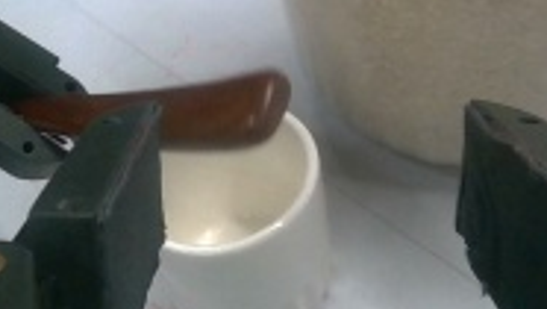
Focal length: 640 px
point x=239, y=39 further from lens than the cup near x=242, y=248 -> Yes
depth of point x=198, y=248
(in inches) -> Roughly 7.2 inches
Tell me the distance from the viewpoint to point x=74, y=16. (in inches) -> Roughly 15.6 inches
